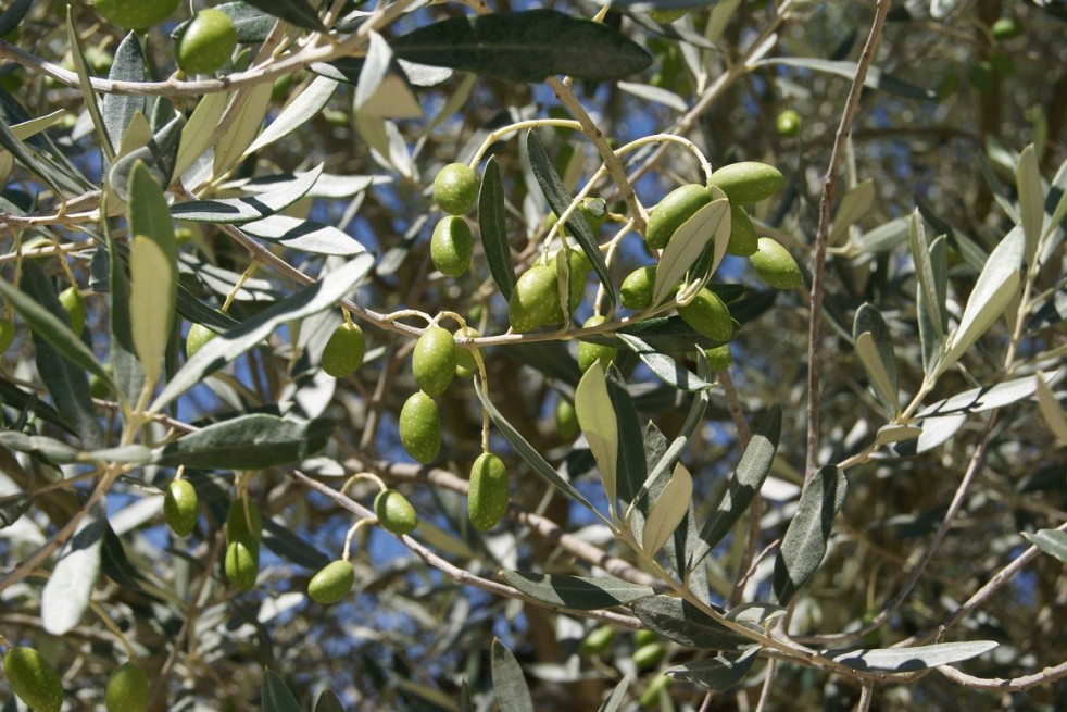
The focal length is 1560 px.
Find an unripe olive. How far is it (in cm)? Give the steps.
Position in the image: (487, 491)
Edges: (484, 531), (489, 452)
Size in pixels = √((489 - 484)² + (531 - 452)²) = 79 px
Physical size ≈ 2.1 cm
Depth = focal length × physical size / size in pixels = 1560 × 2.1 / 79 = 41.5 cm
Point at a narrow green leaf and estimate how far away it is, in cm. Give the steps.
Position in the image: (525, 47)
Edges: (392, 40), (651, 58)
Size in pixels = √((651 - 392)² + (58 - 40)²) = 260 px
Physical size ≈ 5.9 cm
Depth = focal length × physical size / size in pixels = 1560 × 5.9 / 260 = 35.4 cm
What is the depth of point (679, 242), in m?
0.395
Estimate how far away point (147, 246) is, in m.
0.340
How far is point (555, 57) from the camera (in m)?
0.357
